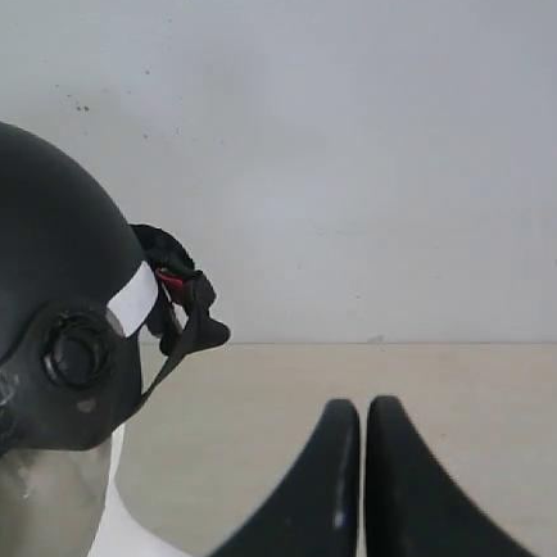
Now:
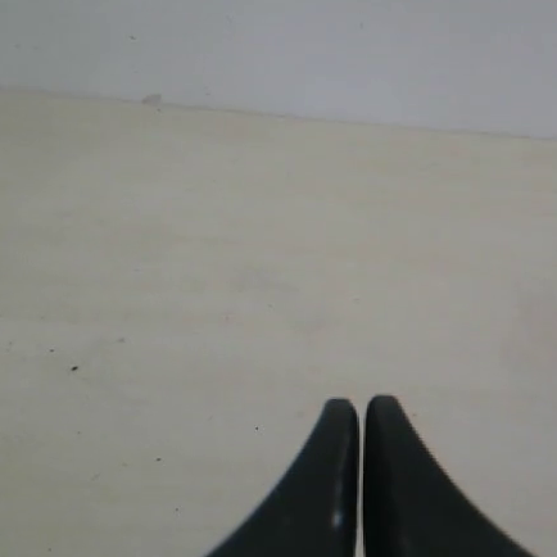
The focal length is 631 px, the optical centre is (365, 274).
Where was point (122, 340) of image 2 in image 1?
out of view
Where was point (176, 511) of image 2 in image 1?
out of view
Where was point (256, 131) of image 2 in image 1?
[470, 365]
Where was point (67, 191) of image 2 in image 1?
hidden
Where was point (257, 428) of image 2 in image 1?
out of view
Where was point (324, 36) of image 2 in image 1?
[523, 279]
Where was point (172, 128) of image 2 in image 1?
[399, 373]
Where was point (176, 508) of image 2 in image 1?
out of view
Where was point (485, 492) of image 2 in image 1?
out of view
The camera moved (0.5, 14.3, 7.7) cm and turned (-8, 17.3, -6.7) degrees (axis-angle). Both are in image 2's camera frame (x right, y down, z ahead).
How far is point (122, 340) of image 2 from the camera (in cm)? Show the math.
Same point in image 1: out of view, so can't triangulate
Estimated depth ≈ 36.3 cm
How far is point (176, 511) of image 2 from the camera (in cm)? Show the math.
Same point in image 1: out of view, so can't triangulate
Estimated depth ≈ 27.6 cm
